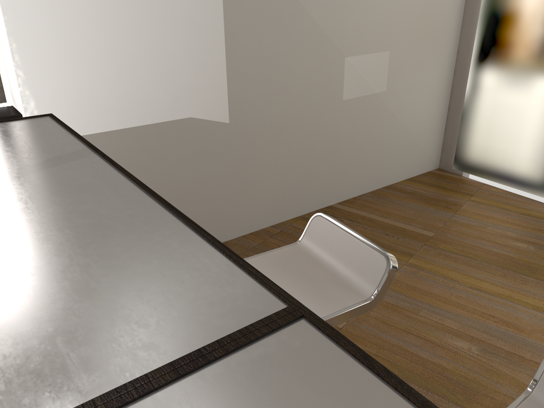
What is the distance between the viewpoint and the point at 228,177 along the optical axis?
9.91ft

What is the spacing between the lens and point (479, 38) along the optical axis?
12.6ft

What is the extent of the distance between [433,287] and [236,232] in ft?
4.30

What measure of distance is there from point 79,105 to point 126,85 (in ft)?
0.85

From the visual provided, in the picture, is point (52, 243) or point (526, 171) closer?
point (52, 243)

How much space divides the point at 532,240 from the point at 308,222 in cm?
226

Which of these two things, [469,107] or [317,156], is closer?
[317,156]

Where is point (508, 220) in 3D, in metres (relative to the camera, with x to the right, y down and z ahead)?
(1.74, 0.12, 3.48)

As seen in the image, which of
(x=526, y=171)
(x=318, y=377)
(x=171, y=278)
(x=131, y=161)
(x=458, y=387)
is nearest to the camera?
(x=318, y=377)

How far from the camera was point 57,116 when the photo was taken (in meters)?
2.28

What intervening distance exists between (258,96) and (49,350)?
97.8 inches

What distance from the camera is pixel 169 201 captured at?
9.24 ft

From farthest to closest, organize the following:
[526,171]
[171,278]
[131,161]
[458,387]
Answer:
[526,171] → [131,161] → [458,387] → [171,278]

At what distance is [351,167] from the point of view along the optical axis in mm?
3712

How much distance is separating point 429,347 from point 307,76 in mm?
1839

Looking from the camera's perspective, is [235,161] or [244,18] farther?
[235,161]

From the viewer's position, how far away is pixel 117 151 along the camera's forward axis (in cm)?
252

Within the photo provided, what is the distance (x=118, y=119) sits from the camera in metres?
2.46

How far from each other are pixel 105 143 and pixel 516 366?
7.44 ft

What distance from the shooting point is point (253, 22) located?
275cm

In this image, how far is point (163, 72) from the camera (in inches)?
99.4

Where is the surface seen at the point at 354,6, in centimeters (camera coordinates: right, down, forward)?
(55, -133, 317)

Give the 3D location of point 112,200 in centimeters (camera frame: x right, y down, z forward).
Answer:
(-36, -1, 107)
